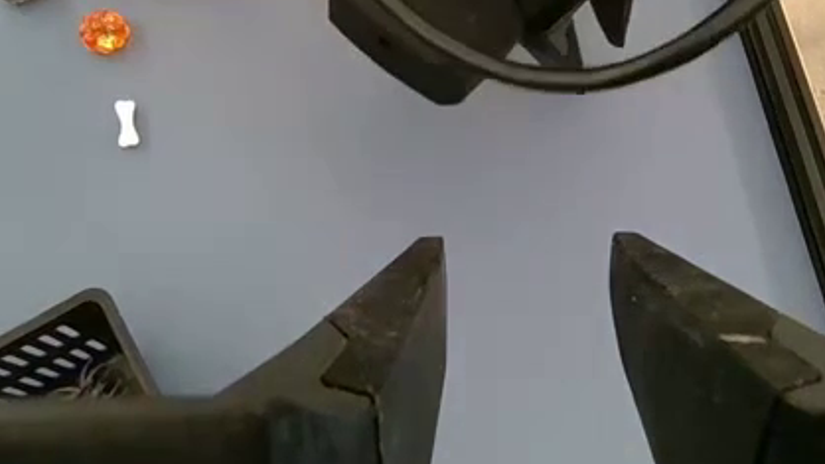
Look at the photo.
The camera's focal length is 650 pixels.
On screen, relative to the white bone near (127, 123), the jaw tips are lower.
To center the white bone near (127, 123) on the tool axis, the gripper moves 17.9 centimeters to the left and 4.0 centimeters down.
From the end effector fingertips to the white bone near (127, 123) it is 28.3 centimeters.
